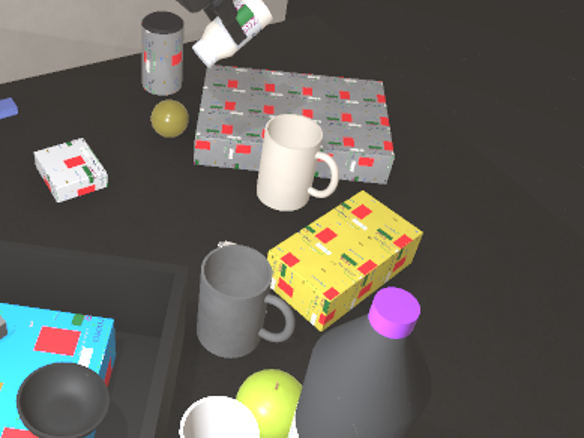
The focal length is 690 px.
### Estimate the camera's range to the point at <467, 288>.
A) 74.8 inches
B) 35.8 inches
C) 17.1 inches
D) 156.4 inches
B

### How far does the box at <71, 170> sit from the bottle at <221, 38>?
A) 8.7 inches
B) 12.6 inches
C) 4.2 inches
D) 6.1 inches
B

### Depth of the point at <481, 96> from the viewer?
A) 29.4 inches
B) 100.5 inches
C) 66.7 inches
D) 44.3 inches
B

### Which one's nearer, the bottle at <221, 38> or the can at <162, 53>?
A) the bottle
B) the can
A

### Along the viewing direction, how far away is the box at <71, 170>?
A) 23.0 inches
B) 14.6 inches
C) 36.1 inches
C

### Need to know if the point at <195, 368> is further from the camera than the point at <222, 431>.
A) No
B) Yes
B

### Which one is farther, camera-wise: the point at <165, 338> or the point at <282, 33>?
A) the point at <165, 338>
B) the point at <282, 33>
B

